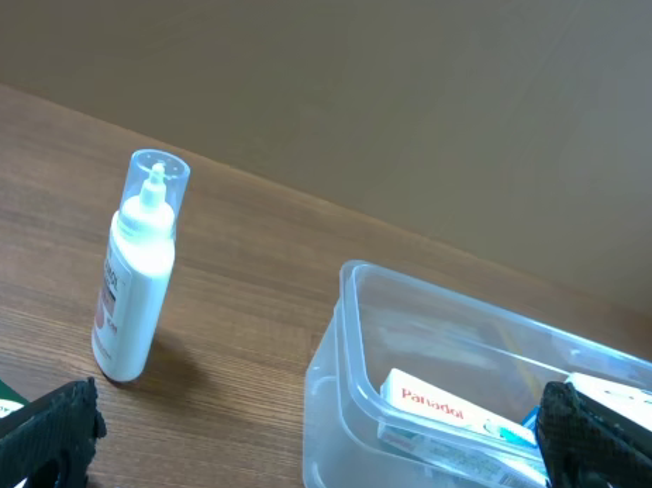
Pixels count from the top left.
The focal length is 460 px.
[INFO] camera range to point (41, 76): 53.3 cm
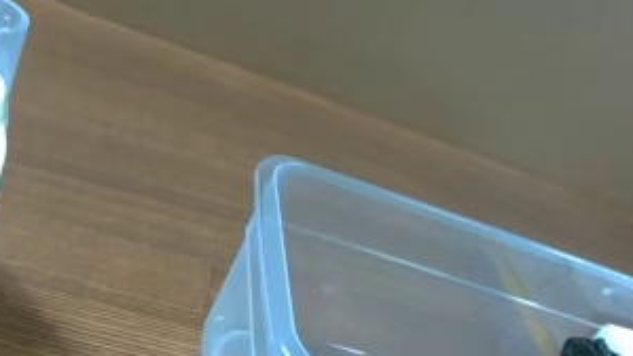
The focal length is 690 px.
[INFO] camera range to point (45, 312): 30.9 cm
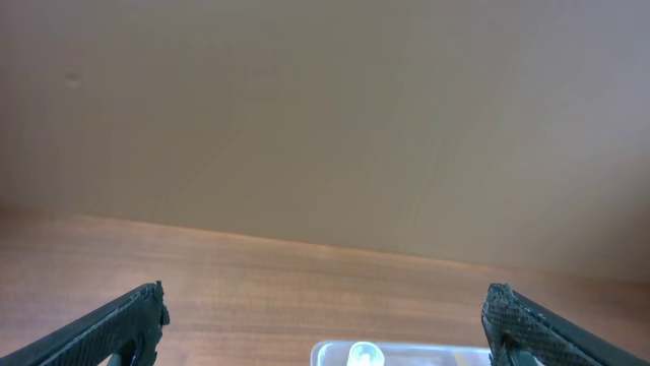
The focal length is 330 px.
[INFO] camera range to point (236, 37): 50.5 cm
